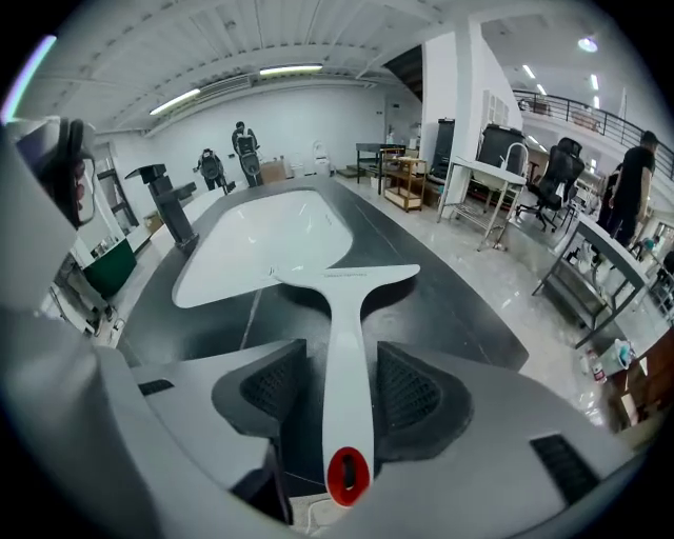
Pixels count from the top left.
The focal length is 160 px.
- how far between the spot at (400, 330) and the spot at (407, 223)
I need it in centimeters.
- approximately 196.6 centimeters
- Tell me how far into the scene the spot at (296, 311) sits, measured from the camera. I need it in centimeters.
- approximately 15.1 centimeters
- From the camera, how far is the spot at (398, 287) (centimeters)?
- approximately 15.7 centimeters
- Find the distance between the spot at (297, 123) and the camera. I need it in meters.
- approximately 3.317 meters
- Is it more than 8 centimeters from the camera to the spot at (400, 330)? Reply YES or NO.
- YES
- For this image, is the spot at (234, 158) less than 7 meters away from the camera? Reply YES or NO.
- YES
